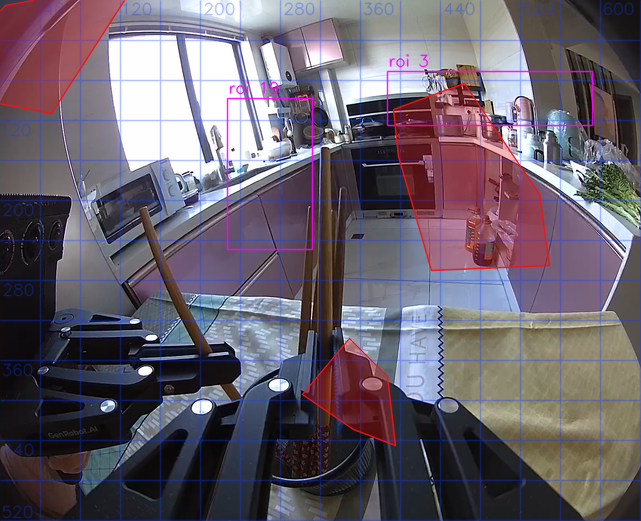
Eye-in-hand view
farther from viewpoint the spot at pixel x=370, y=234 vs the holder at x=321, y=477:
the spot at pixel x=370, y=234
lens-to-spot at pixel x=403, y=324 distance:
28.5 cm
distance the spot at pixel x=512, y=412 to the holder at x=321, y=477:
19.0 cm
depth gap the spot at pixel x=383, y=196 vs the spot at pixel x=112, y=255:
153.3 cm
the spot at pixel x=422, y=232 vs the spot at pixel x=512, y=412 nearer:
the spot at pixel x=512, y=412
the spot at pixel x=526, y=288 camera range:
86.2 cm
